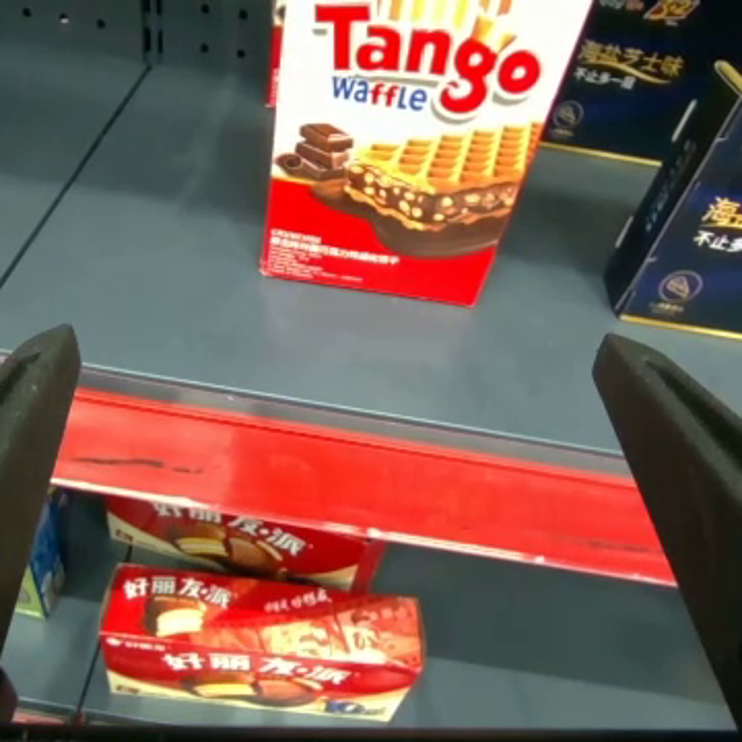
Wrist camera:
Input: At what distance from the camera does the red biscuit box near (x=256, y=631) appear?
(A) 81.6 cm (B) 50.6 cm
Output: (B) 50.6 cm
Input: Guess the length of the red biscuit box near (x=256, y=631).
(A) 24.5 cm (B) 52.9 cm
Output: (A) 24.5 cm
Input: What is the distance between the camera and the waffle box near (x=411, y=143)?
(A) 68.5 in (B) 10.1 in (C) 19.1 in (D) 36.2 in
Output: (B) 10.1 in
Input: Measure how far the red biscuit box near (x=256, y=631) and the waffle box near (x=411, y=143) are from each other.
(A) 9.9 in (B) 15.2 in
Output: (B) 15.2 in
